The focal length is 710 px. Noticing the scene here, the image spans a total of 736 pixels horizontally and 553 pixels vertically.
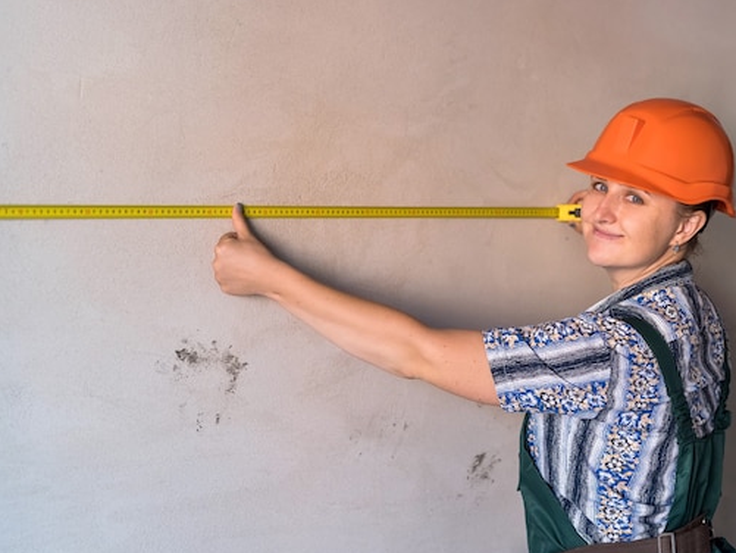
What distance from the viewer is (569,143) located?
204 centimetres

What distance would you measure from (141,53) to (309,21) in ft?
1.29

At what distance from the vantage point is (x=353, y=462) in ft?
5.83

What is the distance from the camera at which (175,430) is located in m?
1.55

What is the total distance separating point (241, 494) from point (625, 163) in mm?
1132

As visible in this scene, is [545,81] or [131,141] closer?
[131,141]

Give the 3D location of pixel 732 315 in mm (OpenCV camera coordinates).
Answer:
(1240, 133, 2481)

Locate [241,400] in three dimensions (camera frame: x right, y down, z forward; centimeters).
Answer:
(-29, 28, 162)

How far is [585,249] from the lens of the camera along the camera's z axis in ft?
6.95

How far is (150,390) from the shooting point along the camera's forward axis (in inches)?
59.8

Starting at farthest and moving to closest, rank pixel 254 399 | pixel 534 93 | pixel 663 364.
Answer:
pixel 534 93
pixel 254 399
pixel 663 364

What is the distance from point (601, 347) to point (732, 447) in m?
1.57

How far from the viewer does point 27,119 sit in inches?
53.3

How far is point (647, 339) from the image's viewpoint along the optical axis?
1.33 meters

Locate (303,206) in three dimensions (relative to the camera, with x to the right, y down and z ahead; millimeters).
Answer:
(-150, -162, 1647)

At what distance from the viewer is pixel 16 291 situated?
138 centimetres

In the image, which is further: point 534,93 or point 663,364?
point 534,93

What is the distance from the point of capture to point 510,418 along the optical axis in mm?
2026

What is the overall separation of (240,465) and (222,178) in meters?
0.65

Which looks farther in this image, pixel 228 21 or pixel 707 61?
pixel 707 61

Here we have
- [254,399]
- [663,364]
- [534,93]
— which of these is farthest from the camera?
[534,93]

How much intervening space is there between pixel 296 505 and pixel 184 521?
0.27m

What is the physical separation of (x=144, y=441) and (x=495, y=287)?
3.26 ft
